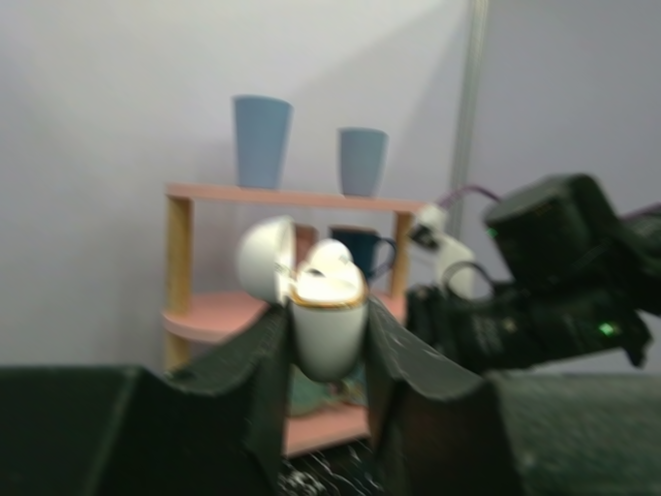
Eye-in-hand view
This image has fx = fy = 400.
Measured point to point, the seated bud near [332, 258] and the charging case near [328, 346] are 1.2 inches apart.
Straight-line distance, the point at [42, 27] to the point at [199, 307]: 17.0 inches.
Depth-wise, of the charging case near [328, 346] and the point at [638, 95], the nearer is the charging case near [328, 346].
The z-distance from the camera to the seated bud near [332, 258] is 5.1 inches.
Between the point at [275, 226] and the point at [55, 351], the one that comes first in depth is the point at [275, 226].
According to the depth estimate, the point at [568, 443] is 1.2 inches from the camera.
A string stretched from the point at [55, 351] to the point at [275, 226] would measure 25.7 inches.
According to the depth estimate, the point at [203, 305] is 22.3 inches from the camera.
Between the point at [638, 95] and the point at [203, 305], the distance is 34.1 inches.
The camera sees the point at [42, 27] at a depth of 21.1 inches.
